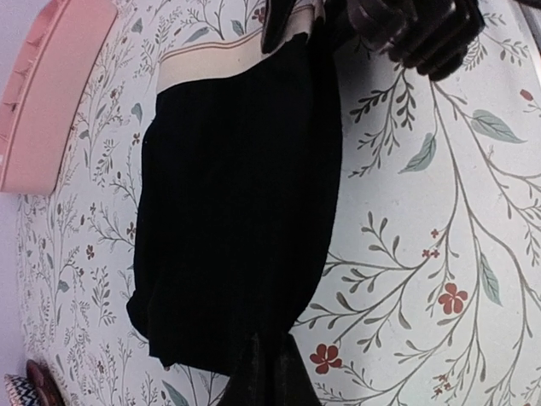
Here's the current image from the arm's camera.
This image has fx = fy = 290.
Assess if pixel (x=233, y=302) is at a larger distance from the camera than pixel (x=55, y=350). no
Could you work out the distance between pixel (x=491, y=119) and pixel (x=55, y=350), in millimeters? Tell me briefly. In the real scene, pixel (x=491, y=119) and pixel (x=55, y=350) are separated by 526 mm, point to point.
camera distance: pixel (x=188, y=292) less than pixel (x=491, y=119)? no
Estimate the distance that separates pixel (x=209, y=325) and pixel (x=273, y=130). Use millimeters. Tell me briefly. The straight-line distance between pixel (x=209, y=325) and pixel (x=273, y=130) is 126 mm.
